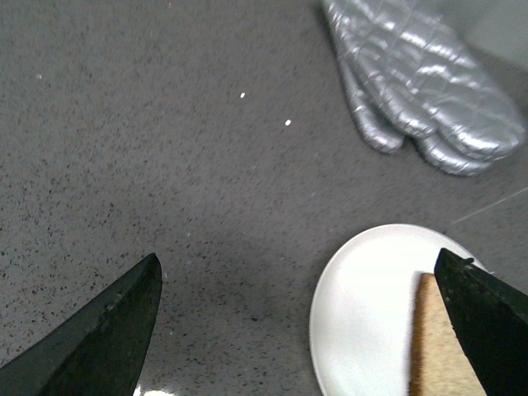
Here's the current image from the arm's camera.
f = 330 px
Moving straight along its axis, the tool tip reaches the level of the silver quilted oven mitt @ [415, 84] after 29.4cm.
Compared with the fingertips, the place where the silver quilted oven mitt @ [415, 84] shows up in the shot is higher.
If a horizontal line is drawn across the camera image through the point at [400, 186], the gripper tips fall below it.
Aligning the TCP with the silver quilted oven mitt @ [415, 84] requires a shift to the right.
